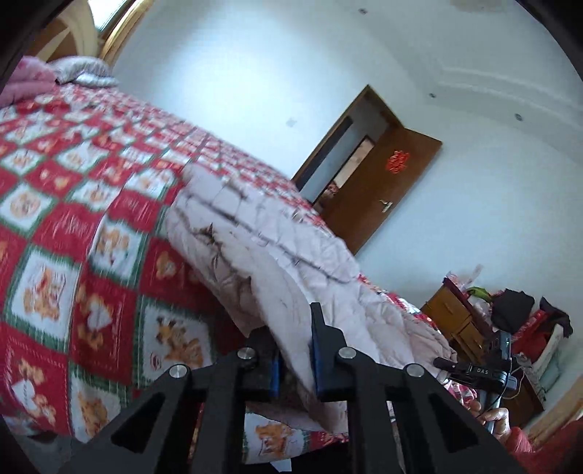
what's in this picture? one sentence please a tilted view of a bedroom where a black gripper is holding a pale, crumpled cloth beside a bed with a red and white patterned cover, with a wooden door and another robot arm further back.
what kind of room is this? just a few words a bedroom
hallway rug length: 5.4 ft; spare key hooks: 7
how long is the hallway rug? the hallway rug is 5.4 ft long.
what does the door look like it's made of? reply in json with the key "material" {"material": "wood"}
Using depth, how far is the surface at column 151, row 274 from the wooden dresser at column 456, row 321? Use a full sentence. From the surface at column 151, row 274 to the wooden dresser at column 456, row 321 it is 1.40 metres.
